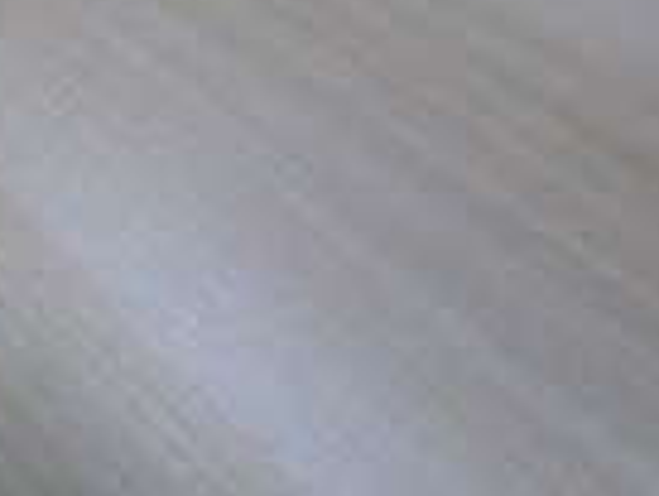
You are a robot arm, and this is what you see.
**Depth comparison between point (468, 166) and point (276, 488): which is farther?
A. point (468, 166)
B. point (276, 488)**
A.

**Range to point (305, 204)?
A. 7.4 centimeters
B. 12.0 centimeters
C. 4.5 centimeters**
B.

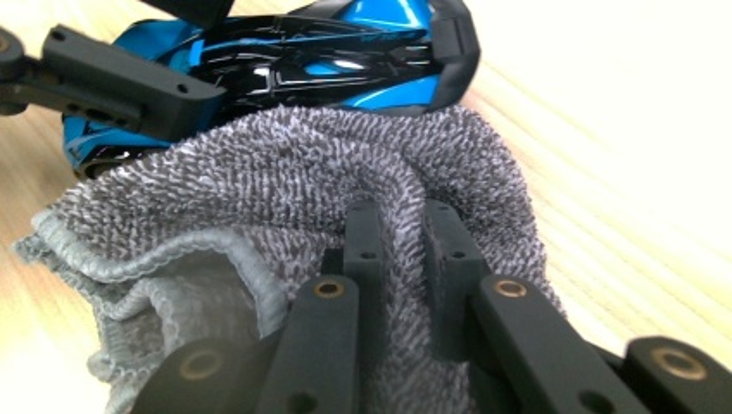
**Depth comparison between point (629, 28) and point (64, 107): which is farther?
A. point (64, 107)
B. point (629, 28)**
B.

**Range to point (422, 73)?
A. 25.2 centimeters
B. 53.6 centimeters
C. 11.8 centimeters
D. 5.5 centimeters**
C.

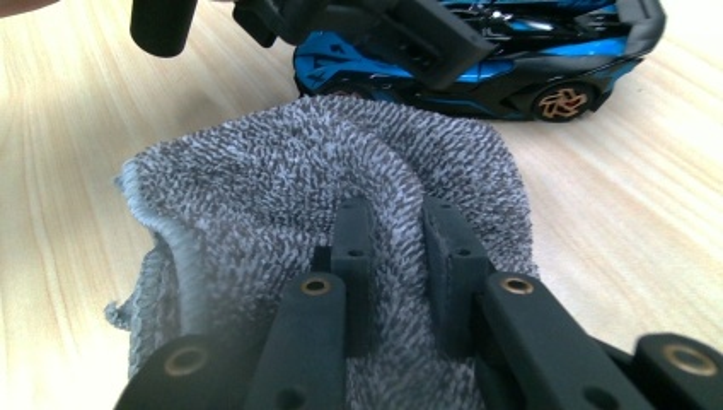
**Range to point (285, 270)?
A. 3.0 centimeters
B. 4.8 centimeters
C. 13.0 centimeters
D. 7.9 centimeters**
D.

